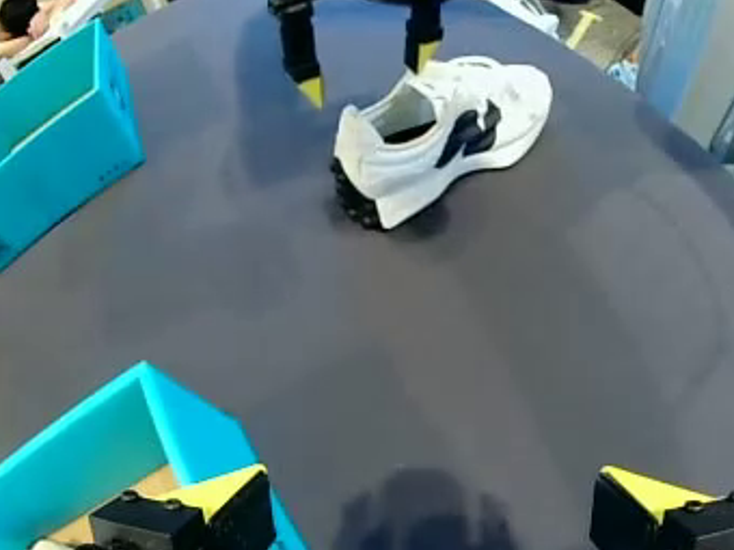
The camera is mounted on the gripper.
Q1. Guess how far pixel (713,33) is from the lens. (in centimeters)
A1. Maybe 55.9 centimeters.

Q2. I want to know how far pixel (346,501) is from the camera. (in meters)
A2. 0.330 meters or so.

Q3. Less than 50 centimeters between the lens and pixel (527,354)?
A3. Yes.

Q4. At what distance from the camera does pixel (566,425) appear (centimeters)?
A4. Roughly 33.3 centimeters from the viewpoint.

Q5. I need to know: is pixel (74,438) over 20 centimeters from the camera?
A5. Yes.

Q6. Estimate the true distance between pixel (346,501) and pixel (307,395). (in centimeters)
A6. Approximately 9.6 centimeters.

